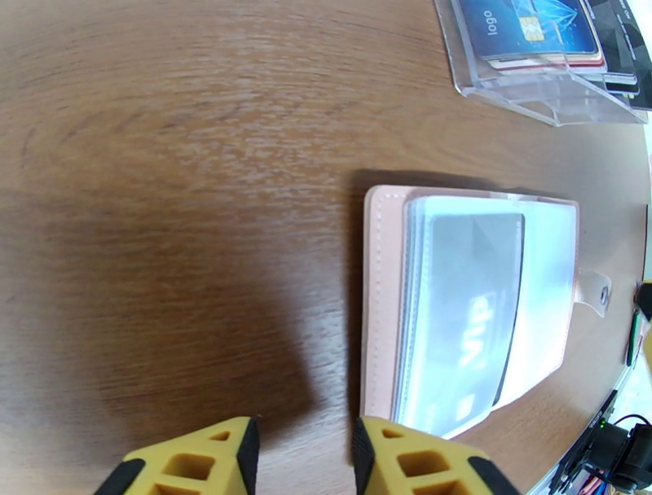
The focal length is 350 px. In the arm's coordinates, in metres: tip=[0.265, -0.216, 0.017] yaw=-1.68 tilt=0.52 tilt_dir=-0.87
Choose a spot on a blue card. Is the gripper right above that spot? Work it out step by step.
Blue card: at (505, 28)
Going straight down, the gripper lands at: (306, 407)
Gap right in the image ≈ 0.070 m
Gap up in the image ≈ 0.133 m
Image right, in the arm's axes = (cos(yaw), sin(yaw)) = (cos(-1.68), sin(-1.68)) = (-0.109, -0.994)
Image up, in the arm's axes = (-sin(yaw), cos(yaw)) = (0.994, -0.109)
Move = gap right × image right + gap up × image up = 0.070 × (-0.109, -0.994) + 0.133 × (0.994, -0.109) = (0.125, -0.084) m
Target = tip + move = (0.265, -0.216) + (0.125, -0.084) = (0.390, -0.300) m
Length of the move = √(0.125² + (-0.084)²) = 0.151 m
Lined up (within 0.02 m)? 0.151 ≥ 0.02, so no
